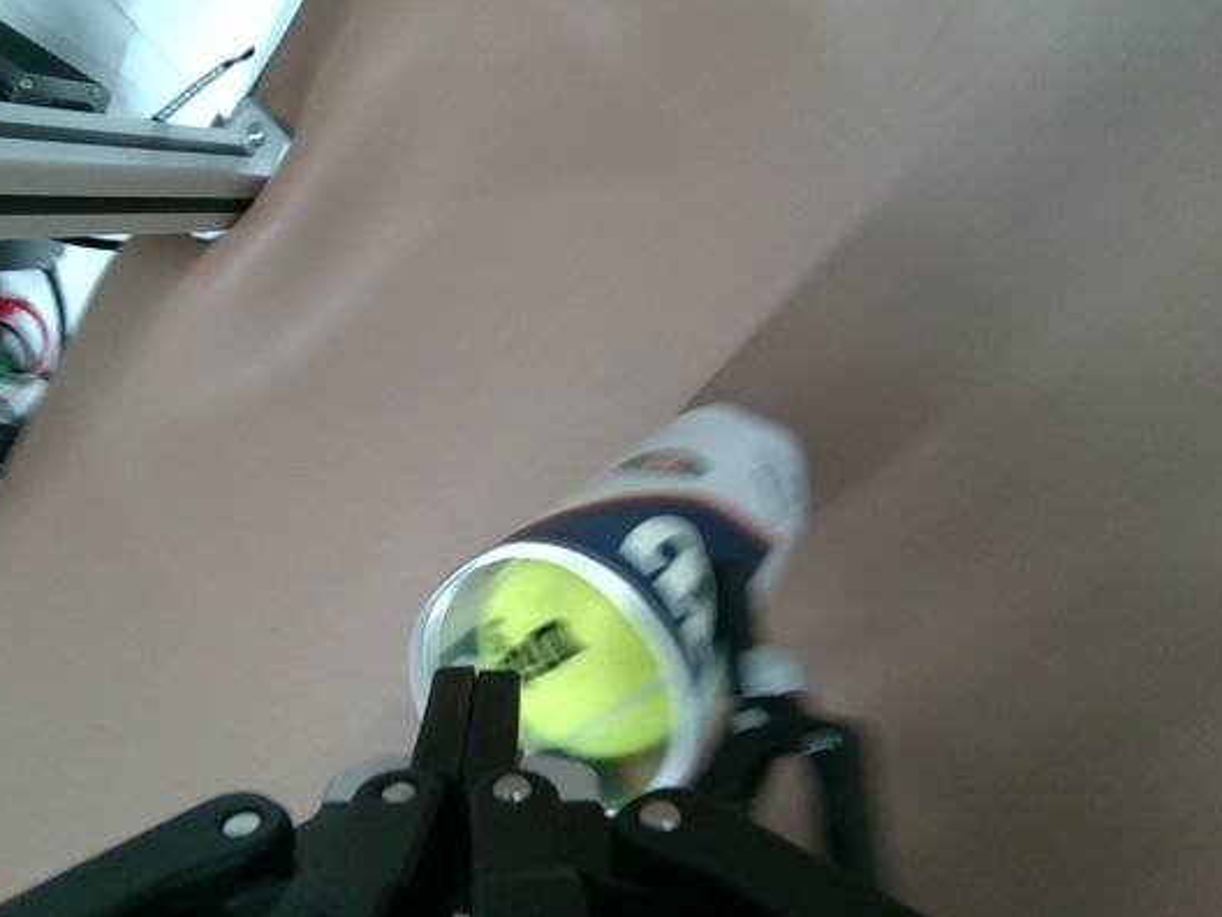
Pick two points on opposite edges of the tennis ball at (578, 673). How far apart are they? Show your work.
Physical size ≈ 4.8 cm
Opposite edges: (512, 564), (625, 752)
Size in pixels = √((625 - 512)² + (752 - 564)²) = 219 px
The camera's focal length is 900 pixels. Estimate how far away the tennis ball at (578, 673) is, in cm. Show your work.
Depth = focal length · physical size / size in pixels = 900 · 4.8 / 219 = 19.7 cm
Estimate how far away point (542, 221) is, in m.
0.416
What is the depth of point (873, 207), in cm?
36.5
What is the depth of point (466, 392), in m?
0.445
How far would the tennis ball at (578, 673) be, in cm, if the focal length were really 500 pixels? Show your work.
Depth = focal length · physical size / size in pixels = 500 · 4.8 / 219 = 11.0 cm
